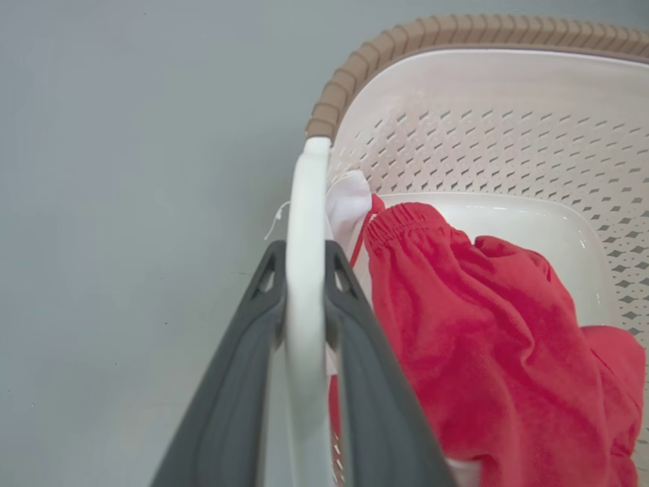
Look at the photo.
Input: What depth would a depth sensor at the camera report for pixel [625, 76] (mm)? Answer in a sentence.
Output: The depth is 167 millimetres.
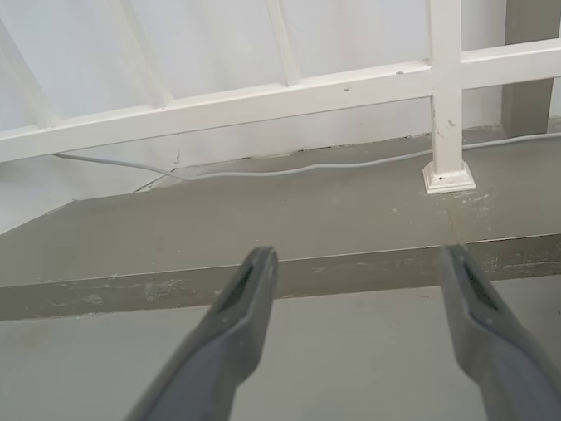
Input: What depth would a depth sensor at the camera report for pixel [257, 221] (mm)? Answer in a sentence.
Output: The depth is 649 millimetres.
